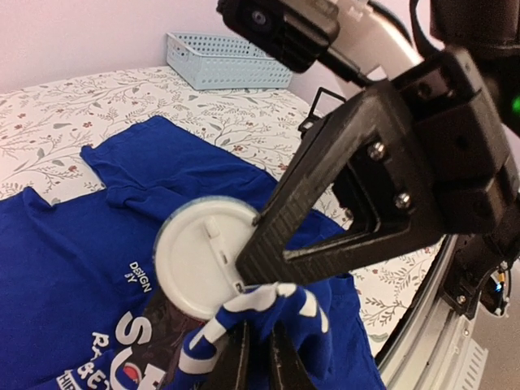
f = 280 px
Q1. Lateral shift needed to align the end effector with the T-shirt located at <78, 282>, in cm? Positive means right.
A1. -15

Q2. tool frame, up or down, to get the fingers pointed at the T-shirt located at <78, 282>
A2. down

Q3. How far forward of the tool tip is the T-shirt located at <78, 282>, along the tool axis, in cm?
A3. 8

